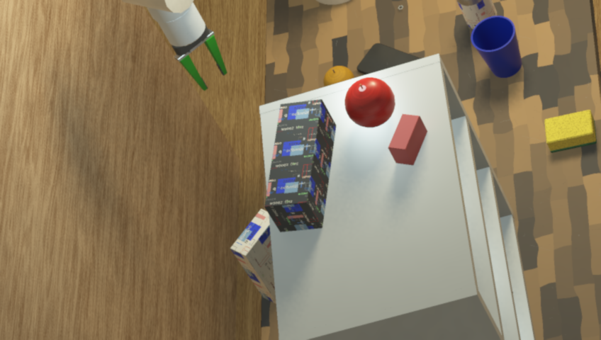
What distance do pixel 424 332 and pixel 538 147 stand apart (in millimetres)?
746

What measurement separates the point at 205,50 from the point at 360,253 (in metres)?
1.963

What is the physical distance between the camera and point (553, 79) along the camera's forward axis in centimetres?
381.8

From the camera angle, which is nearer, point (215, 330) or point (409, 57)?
point (409, 57)

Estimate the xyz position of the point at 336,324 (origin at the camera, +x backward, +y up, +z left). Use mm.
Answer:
(-3083, -232, -55)

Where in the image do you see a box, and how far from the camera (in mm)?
(300, 166), 3191 mm

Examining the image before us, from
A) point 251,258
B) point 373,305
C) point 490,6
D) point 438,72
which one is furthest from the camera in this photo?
point 490,6

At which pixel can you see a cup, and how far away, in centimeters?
(497, 45), 387.4 centimeters

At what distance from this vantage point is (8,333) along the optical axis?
11.116 feet

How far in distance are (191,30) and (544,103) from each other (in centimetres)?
66.4

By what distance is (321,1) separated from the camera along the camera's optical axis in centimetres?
412.7

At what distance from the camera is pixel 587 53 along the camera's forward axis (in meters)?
3.827

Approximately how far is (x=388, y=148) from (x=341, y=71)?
76.4 cm

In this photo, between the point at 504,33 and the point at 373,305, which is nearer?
the point at 373,305

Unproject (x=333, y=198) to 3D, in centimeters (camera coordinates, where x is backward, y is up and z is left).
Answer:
(-322.6, -4.5, -5.2)

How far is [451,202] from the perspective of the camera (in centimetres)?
314.2

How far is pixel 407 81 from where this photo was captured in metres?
3.314

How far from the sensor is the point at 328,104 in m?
3.344

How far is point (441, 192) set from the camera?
3160mm
